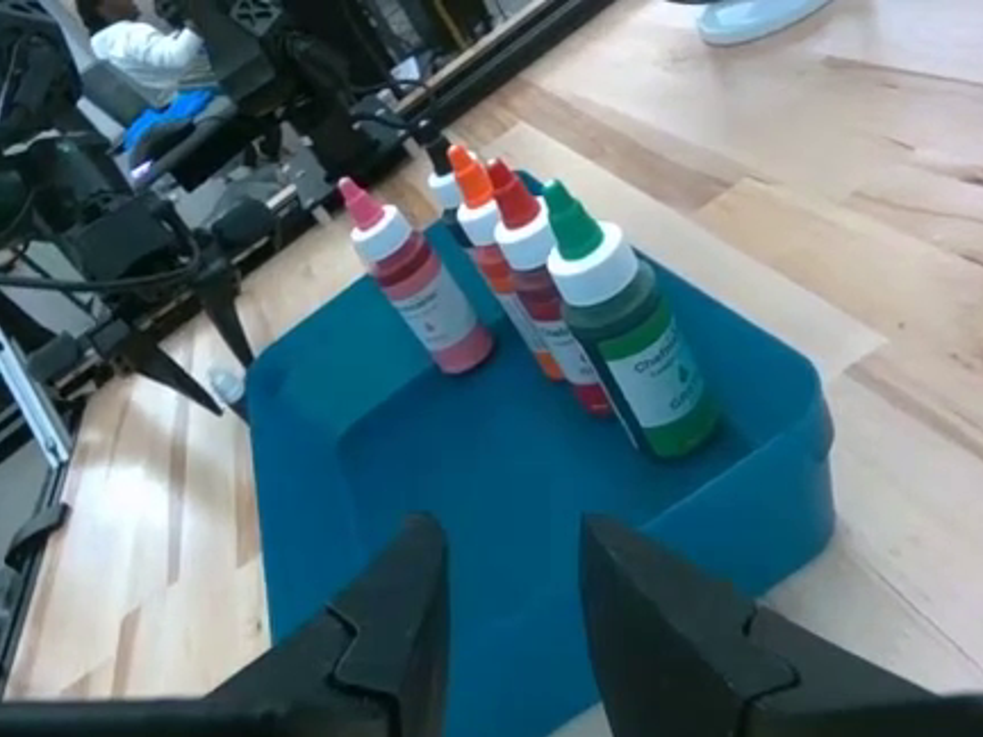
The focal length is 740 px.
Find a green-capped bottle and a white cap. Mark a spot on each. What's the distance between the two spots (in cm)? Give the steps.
Green-capped bottle: pixel (620, 319), depth ~ 24.4 cm
White cap: pixel (590, 280), depth ~ 23.9 cm
Gap in the image plane ~ 1.6 cm
Depth gap = 24.4 - 23.9 = 0.5 cm
Straight-line distance = sqrt(gap in the image plane**2 + depth gap**2) = sqrt(1.6**2 + 0.5**2) = 1.7 cm
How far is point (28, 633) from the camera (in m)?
0.494
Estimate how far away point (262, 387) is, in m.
0.408
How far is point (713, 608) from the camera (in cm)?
7.4
